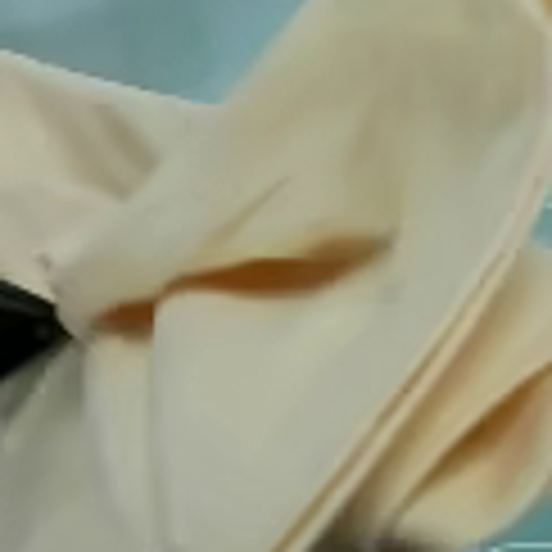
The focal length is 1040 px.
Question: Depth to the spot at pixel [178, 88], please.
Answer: 0.398 meters

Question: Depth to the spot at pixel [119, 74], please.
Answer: 0.406 meters

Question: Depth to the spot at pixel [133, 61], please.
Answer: 0.405 meters

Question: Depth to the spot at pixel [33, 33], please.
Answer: 0.420 meters

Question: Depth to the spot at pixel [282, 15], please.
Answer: 0.385 meters

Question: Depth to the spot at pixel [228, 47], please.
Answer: 0.392 meters

